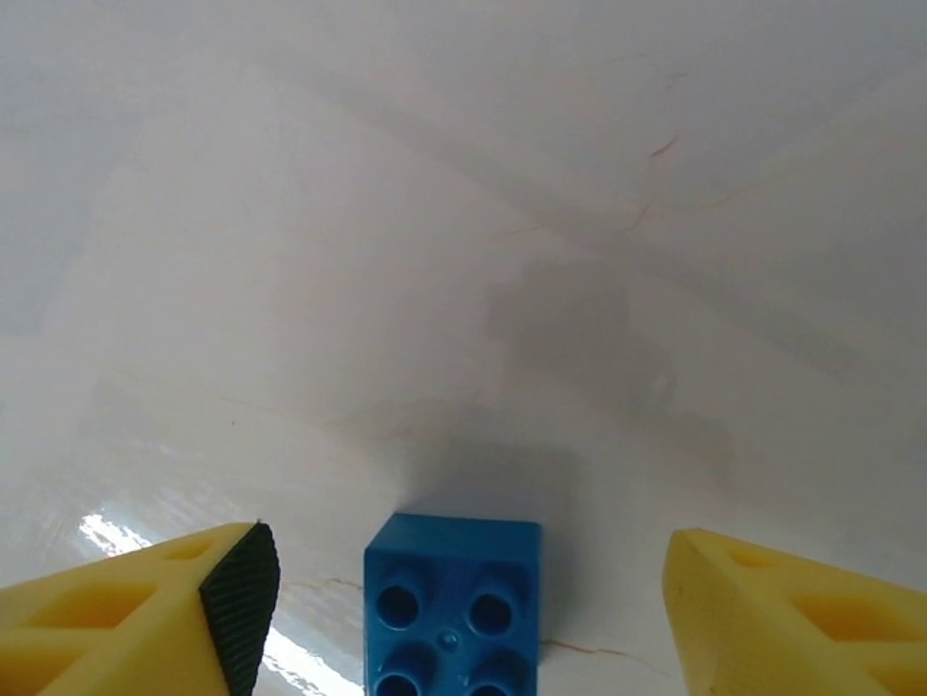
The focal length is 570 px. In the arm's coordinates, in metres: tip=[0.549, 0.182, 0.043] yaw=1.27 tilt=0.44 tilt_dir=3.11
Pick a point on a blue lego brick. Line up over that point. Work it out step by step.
Blue lego brick: pixel (452, 602)
Spot straight below the gripper: (474, 534)
Offset right in the picture ≈ -0.004 m
Offset up in the picture ≈ -0.012 m
Picture right, in the arm's axes = (cos(yaw), sin(yaw)) = (cos(1.27), sin(1.27)) = (0.296, 0.955)
Picture up, in the arm's axes = (-sin(yaw), cos(yaw)) = (-0.955, 0.296)
Move = offset right × picture right + offset up × picture up = -0.004 × (0.296, 0.955) + (-0.012) × (-0.955, 0.296) = (0.010, -0.007) m
Target = tip + move = (0.549, 0.182) + (0.010, -0.007) = (0.559, 0.175) m
Distance to move = √(0.010² + (-0.007)²) = 0.012 m
Lined up already (within 0.02 m)? 0.012 < 0.02, so yes
